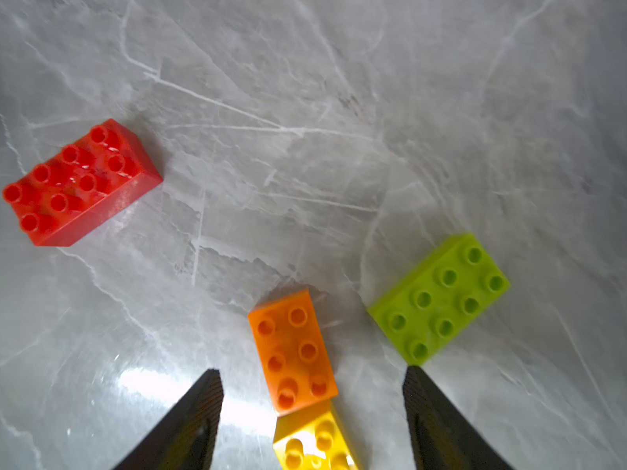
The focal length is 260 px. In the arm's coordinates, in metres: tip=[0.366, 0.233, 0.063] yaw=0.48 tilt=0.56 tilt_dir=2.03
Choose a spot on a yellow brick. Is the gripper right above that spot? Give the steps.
Yellow brick: pixel (312, 446)
Going straight down, the gripper lands at: (307, 354)
Error right in the image: about 0.003 m
Error up in the image: about -0.042 m
Image right, in the arm's axes = (cos(yaw), sin(yaw)) = (cos(0.48), sin(0.48)) = (0.887, 0.462)
Image up, in the arm's axes = (-sin(yaw), cos(yaw)) = (-0.462, 0.887)
Move = error right * image right + error up * image up = 0.003 * (0.887, 0.462) + (-0.042) * (-0.462, 0.887) = (0.022, -0.036) m
Target = tip + move = (0.366, 0.233) + (0.022, -0.036) = (0.388, 0.197) m
Distance to move = sqrt(0.022^2 + (-0.036)^2) = 0.042 m
Lined up (within 0.02 m)? 0.042 >= 0.02, so no
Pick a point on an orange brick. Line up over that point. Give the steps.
Orange brick: pixel (289, 338)
Going straight down, the gripper lands at: (307, 354)
Error right in the image: about -0.009 m
Error up in the image: about 0.006 m
Image right, in the arm's axes = (cos(yaw), sin(yaw)) = (cos(0.48), sin(0.48)) = (0.887, 0.462)
Image up, in the arm's axes = (-sin(yaw), cos(yaw)) = (-0.462, 0.887)
Move = error right * image right + error up * image up = -0.009 * (0.887, 0.462) + 0.006 * (-0.462, 0.887) = (-0.011, 0.001) m
Target = tip + move = (0.366, 0.233) + (-0.011, 0.001) = (0.355, 0.234) m
Distance to move = sqrt((-0.011)^2 + 0.001^2) = 0.011 m
Lined up before the move (within 0.02 m)? 0.011 < 0.02, so yes
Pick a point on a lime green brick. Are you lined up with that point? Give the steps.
Lime green brick: pixel (430, 307)
Going straight down, the gripper lands at: (307, 354)
Error right in the image: about 0.059 m
Error up in the image: about 0.021 m
Image right, in the arm's axes = (cos(yaw), sin(yaw)) = (cos(0.48), sin(0.48)) = (0.887, 0.462)
Image up, in the arm's axes = (-sin(yaw), cos(yaw)) = (-0.462, 0.887)
Move = error right * image right + error up * image up = 0.059 * (0.887, 0.462) + 0.021 * (-0.462, 0.887) = (0.043, 0.046) m
Target = tip + move = (0.366, 0.233) + (0.043, 0.046) = (0.409, 0.279) m
Distance to move = sqrt(0.043^2 + 0.046^2) = 0.063 m
Lined up (within 0.02 m)? 0.063 >= 0.02, so no
